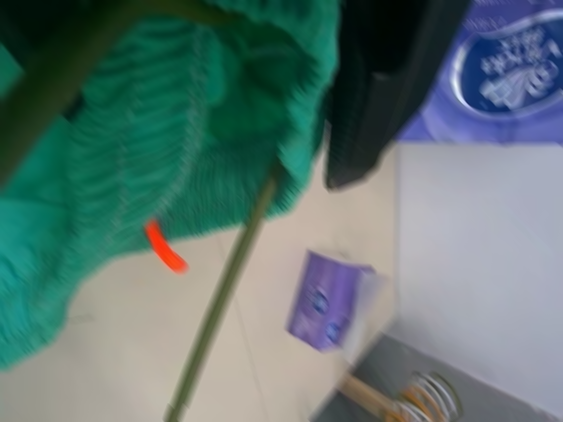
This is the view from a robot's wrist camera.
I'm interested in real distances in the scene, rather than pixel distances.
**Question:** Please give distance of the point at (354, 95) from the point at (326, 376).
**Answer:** Approx. 627 millimeters.

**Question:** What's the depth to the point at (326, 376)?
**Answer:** Approx. 601 millimeters.

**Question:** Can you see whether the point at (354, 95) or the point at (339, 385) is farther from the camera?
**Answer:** The point at (339, 385).

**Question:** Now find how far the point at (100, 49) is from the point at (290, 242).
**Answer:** Approx. 382 millimeters.

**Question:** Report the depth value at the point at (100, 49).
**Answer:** Approx. 71 millimeters.

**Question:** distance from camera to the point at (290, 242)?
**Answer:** Approx. 443 millimeters.

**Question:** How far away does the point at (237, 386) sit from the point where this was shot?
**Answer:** Approx. 422 millimeters.

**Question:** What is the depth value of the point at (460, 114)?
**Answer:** Approx. 394 millimeters.

